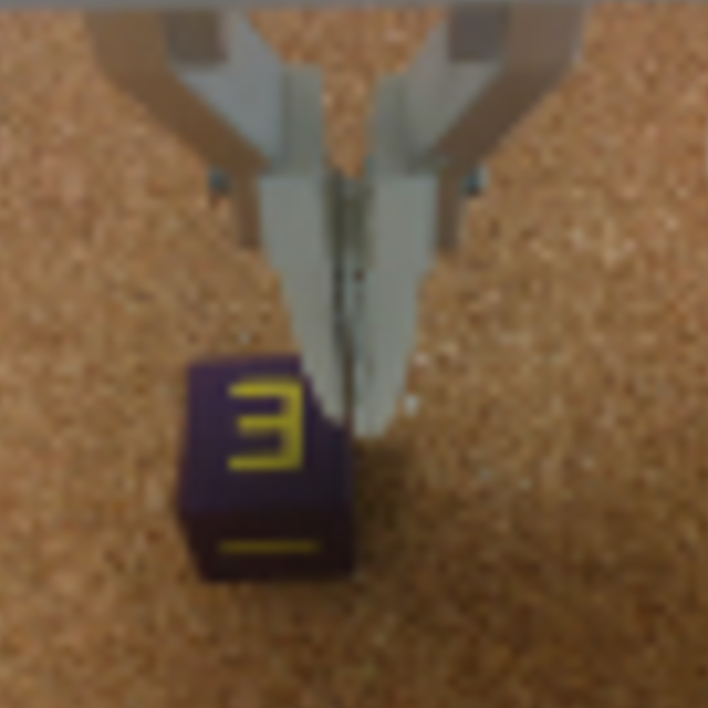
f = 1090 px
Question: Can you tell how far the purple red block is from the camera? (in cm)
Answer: around 21 cm

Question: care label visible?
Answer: no

